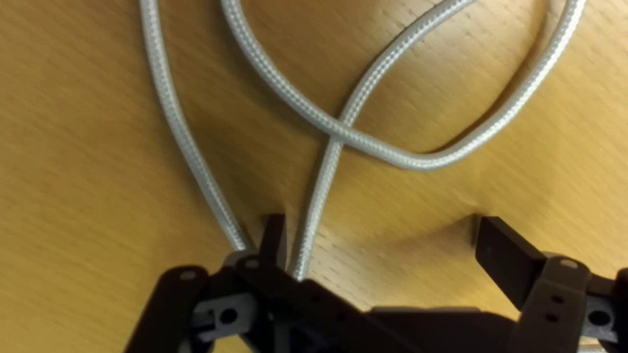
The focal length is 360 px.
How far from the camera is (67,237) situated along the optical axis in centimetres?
15.8

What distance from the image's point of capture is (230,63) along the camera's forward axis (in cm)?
13.9

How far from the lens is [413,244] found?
16.6 centimetres

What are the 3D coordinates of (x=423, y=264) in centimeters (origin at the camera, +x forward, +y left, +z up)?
(17.0, -5.1, -4.1)

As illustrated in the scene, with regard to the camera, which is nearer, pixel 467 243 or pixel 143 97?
pixel 143 97

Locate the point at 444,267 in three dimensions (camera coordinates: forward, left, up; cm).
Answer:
(17.1, -6.1, -4.2)

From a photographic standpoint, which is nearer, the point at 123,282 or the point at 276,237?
the point at 276,237

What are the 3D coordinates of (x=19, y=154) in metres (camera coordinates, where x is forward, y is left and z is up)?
(0.146, 0.120, 0.010)

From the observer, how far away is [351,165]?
153mm

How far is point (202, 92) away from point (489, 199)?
0.430 ft

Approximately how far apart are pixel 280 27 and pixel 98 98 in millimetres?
76

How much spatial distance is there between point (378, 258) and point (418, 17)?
0.340 feet

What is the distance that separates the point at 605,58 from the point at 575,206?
0.211 ft

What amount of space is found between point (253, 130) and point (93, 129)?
0.06 m

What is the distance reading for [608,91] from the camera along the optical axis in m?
0.15

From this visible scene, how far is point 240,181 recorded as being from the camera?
0.504 ft

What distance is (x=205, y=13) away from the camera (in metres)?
0.13

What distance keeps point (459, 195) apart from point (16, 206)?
0.19 m

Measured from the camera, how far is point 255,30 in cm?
13.5

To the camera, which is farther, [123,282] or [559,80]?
[123,282]

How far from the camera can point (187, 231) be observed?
0.16 meters
